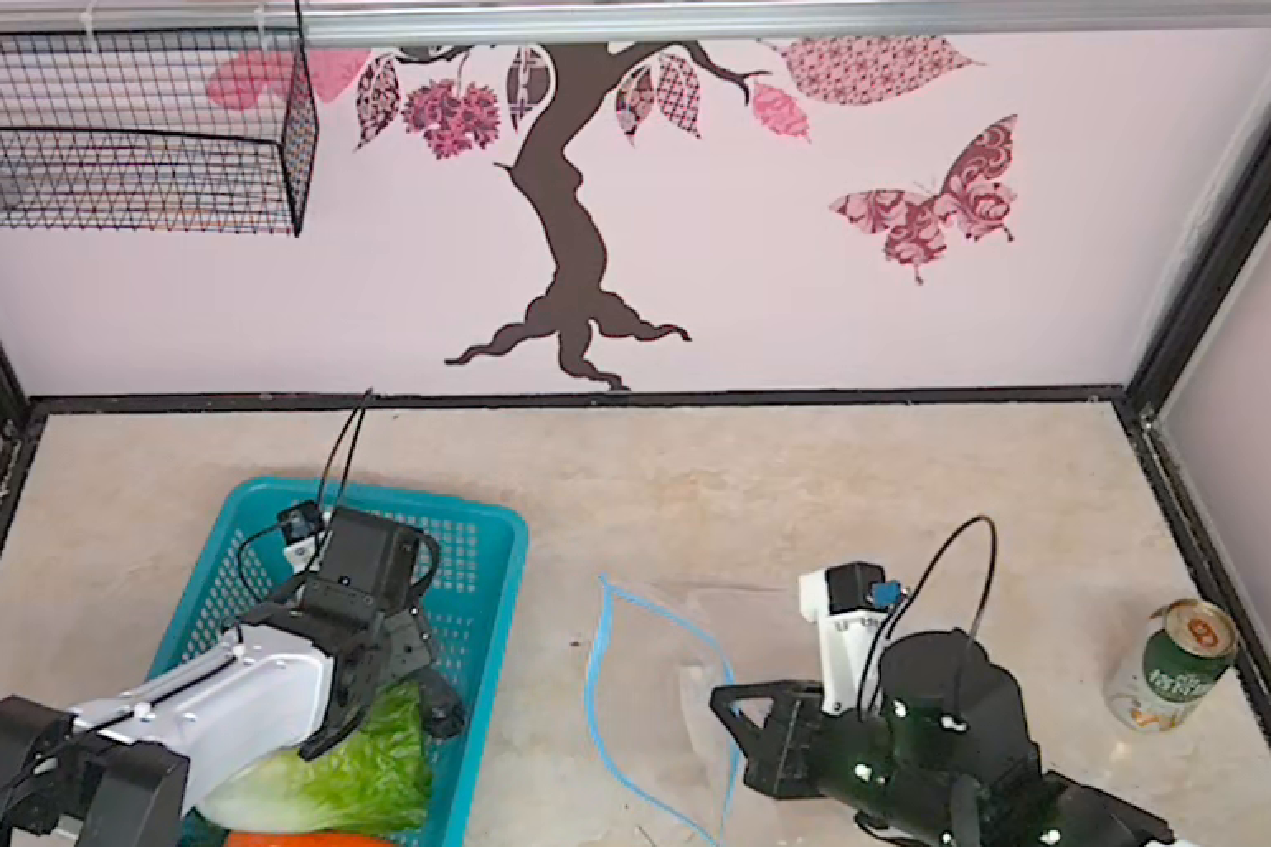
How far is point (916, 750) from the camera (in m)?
0.631
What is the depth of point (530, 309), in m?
1.216
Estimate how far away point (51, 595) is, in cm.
109.7
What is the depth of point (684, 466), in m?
1.194
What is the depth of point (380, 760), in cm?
87.7
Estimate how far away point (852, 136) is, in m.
1.067
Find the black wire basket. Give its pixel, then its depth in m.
(17, 106), 0.965 m
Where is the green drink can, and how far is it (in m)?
(1177, 654), 0.916 m
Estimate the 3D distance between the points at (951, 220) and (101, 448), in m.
0.873
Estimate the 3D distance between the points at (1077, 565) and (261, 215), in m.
0.789
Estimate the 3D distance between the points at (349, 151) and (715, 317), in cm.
40.4
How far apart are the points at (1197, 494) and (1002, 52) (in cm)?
50.7
